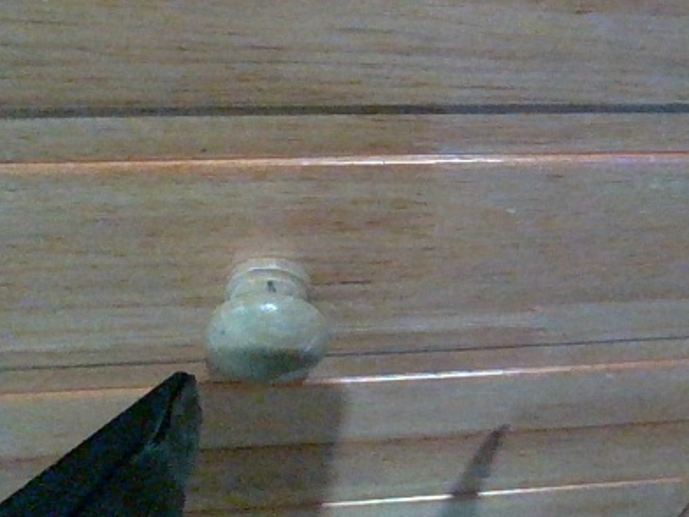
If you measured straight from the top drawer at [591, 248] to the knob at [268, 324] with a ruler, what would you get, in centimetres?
Straight line: 6.7 cm.
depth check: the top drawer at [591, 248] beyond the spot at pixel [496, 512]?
Nope.
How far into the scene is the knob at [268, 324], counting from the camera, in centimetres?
13.3 cm, roughly.
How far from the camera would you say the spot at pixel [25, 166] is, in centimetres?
12.2 cm.
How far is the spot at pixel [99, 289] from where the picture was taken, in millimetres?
Its depth is about 144 mm.
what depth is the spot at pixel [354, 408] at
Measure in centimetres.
It's 18.2 cm away.
